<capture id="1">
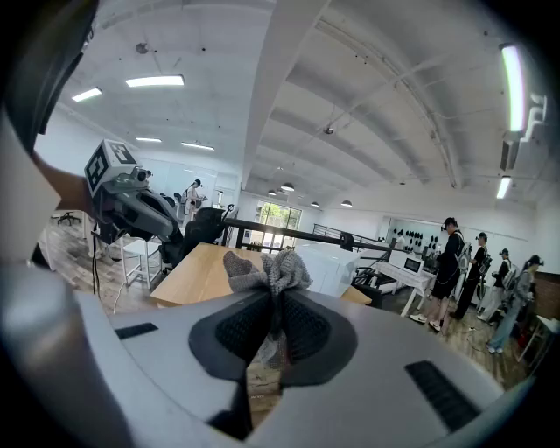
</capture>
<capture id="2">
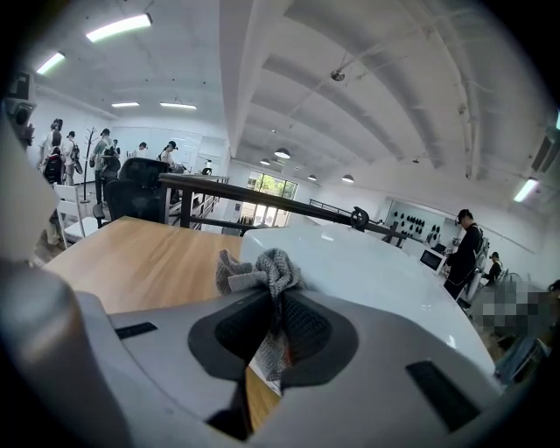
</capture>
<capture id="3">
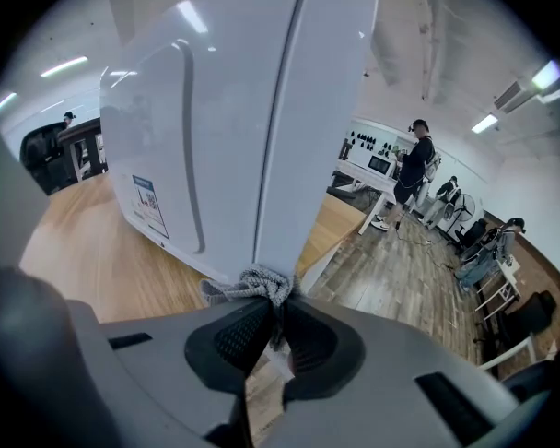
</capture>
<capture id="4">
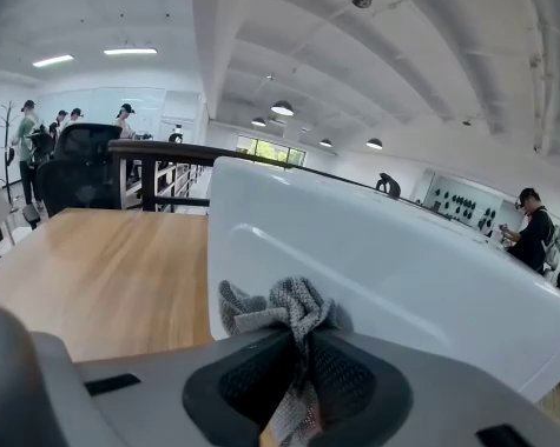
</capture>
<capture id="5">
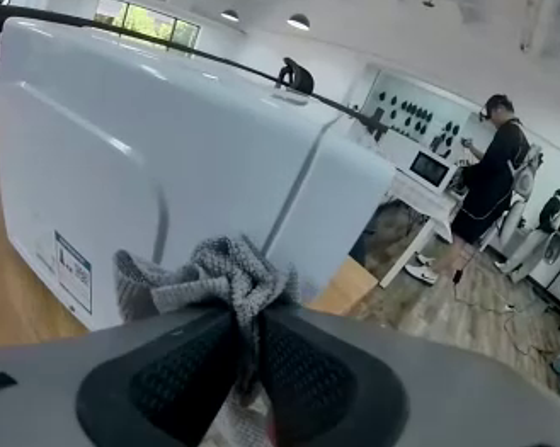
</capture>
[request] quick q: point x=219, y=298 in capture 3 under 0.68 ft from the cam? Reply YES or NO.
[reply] YES
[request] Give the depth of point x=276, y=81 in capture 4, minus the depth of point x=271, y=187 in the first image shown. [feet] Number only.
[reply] -6.4
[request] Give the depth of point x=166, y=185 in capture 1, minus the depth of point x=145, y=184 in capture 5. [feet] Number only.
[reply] 14.5
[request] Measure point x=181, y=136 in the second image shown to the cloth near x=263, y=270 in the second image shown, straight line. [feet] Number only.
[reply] 20.5
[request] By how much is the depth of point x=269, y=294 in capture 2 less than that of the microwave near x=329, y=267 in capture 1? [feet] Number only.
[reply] 1.7
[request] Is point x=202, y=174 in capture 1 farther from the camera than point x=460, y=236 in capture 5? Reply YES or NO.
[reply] YES
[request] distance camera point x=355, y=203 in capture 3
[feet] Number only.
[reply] 9.0
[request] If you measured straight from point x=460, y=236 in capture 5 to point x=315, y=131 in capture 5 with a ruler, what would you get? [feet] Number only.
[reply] 8.0
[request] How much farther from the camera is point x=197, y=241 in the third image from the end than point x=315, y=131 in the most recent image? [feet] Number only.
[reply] 0.1
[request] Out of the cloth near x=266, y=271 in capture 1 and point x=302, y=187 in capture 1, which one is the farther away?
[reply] point x=302, y=187 in capture 1
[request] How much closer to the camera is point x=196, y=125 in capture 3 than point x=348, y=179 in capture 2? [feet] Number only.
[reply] 15.9
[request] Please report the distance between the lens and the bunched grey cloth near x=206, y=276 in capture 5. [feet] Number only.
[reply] 0.3
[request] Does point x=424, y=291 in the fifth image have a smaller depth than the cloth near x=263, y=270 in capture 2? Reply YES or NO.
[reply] NO
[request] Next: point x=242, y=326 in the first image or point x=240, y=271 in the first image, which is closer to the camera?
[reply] point x=242, y=326 in the first image
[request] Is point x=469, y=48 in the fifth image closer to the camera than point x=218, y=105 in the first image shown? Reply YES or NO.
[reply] NO
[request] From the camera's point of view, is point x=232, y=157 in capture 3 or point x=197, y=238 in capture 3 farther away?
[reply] point x=197, y=238 in capture 3
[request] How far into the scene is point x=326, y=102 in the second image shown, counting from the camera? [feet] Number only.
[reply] 9.1
